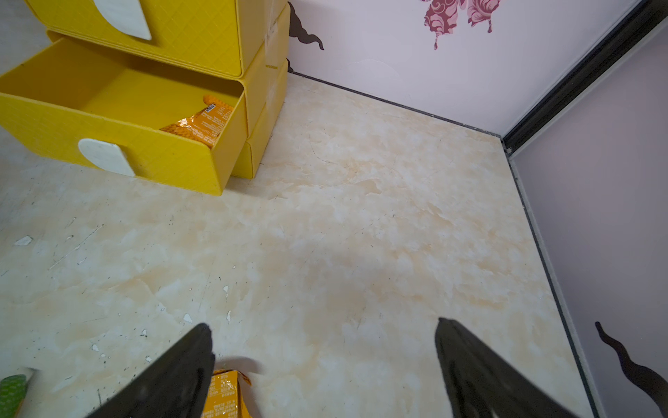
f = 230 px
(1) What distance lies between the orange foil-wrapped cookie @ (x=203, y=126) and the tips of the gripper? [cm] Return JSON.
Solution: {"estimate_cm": 25}
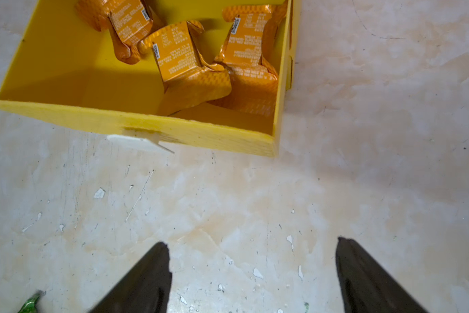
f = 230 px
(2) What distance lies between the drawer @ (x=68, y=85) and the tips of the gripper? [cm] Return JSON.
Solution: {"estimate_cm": 20}
